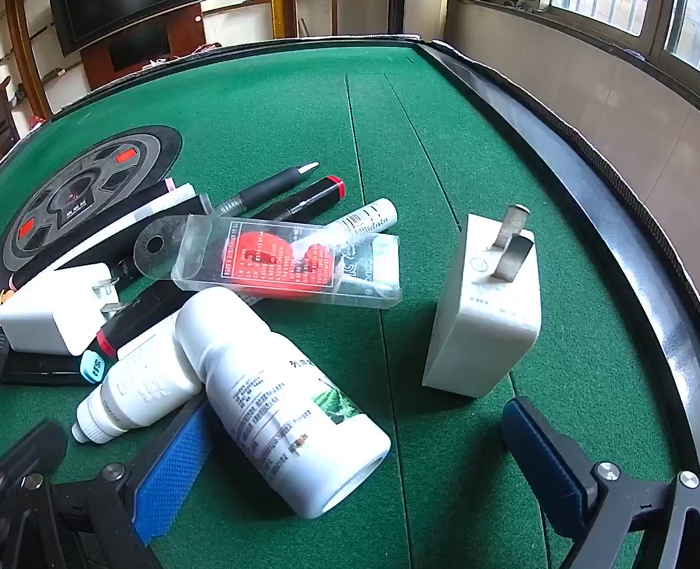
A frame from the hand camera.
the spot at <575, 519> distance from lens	50 millimeters.
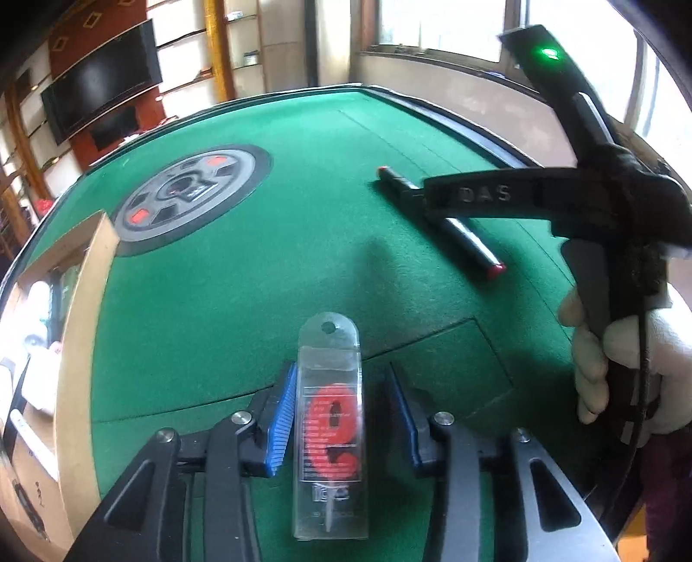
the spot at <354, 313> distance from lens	154 millimeters.
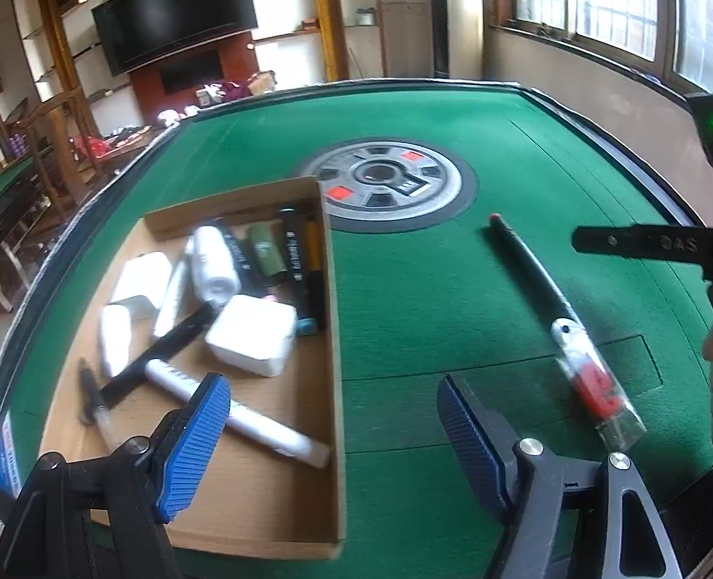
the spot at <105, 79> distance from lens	1773 millimeters.
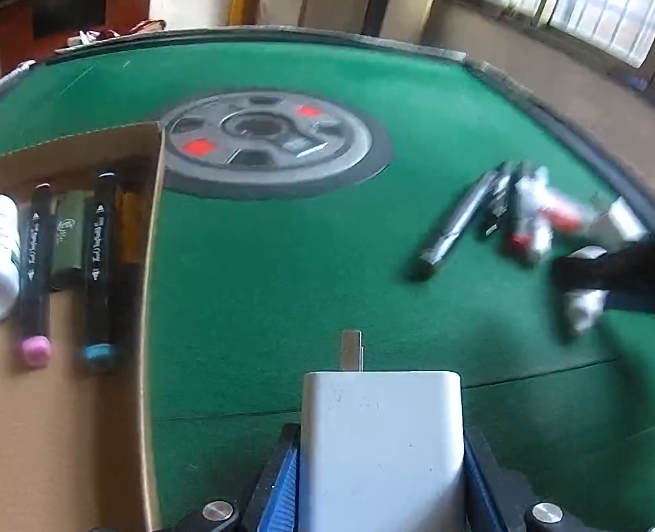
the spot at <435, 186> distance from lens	298 millimeters.
